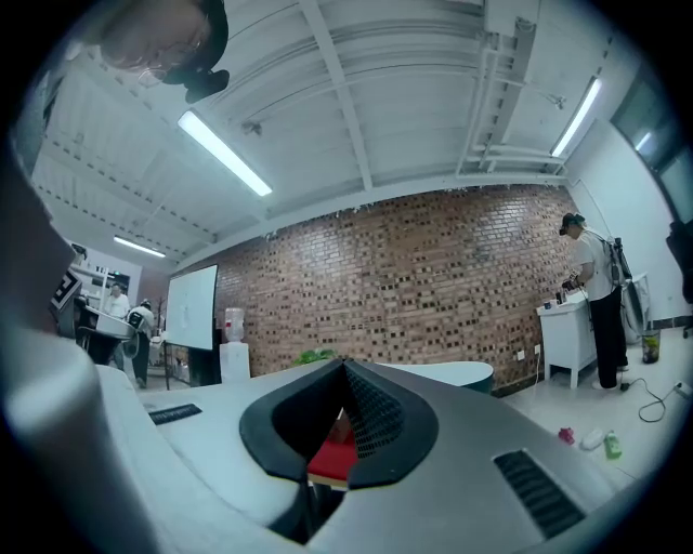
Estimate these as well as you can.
depth to pixel (347, 255): 2.28 m
depth to pixel (310, 150): 1.98 m
depth to pixel (443, 183): 2.17 m
depth to pixel (332, 145): 1.94 m
depth to pixel (376, 329): 1.92 m
depth to pixel (404, 227): 2.16 m
